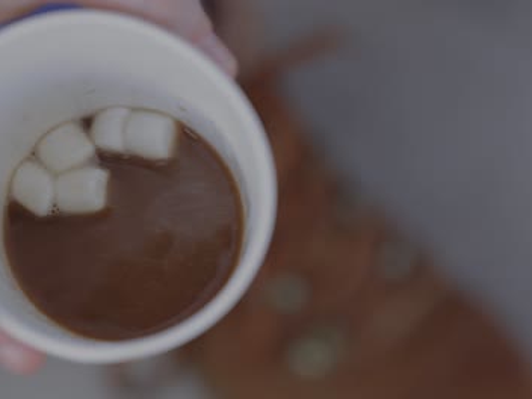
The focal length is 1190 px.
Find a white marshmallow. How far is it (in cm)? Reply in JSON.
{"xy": [65, 148], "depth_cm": 30.7}
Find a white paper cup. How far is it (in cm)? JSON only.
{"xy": [47, 98], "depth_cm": 30.2}
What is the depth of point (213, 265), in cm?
29.8
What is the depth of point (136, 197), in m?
0.303
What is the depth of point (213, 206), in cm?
30.2
